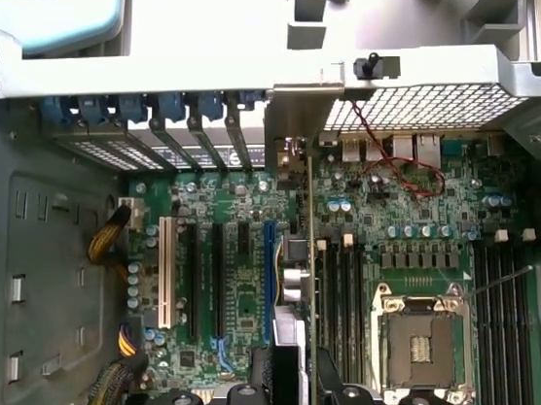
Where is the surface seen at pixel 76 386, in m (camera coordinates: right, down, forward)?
(-0.125, 0.119, 0.238)

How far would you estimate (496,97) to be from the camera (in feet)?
0.722

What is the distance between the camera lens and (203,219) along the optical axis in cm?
31.1

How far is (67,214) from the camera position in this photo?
0.236 m

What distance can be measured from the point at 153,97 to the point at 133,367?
164 mm

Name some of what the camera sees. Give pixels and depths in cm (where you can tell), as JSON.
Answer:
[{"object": "empty CPU socket", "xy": [416, 342], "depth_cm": 29.6}, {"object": "gpu", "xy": [311, 261]}]

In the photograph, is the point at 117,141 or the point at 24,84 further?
the point at 117,141

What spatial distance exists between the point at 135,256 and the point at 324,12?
25.3 cm

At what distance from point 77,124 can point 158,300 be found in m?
0.156

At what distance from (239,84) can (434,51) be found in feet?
0.273

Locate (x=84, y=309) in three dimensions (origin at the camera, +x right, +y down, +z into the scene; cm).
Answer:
(-12.6, 7.2, 25.2)

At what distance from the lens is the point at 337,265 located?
30.2cm

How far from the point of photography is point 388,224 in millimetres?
308

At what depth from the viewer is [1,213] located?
177 millimetres

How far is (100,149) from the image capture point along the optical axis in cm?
23.8

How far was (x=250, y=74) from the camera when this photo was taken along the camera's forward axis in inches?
6.48

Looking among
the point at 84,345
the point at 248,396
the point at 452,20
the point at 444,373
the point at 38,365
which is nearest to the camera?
the point at 248,396

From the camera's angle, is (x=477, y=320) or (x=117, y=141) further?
(x=477, y=320)
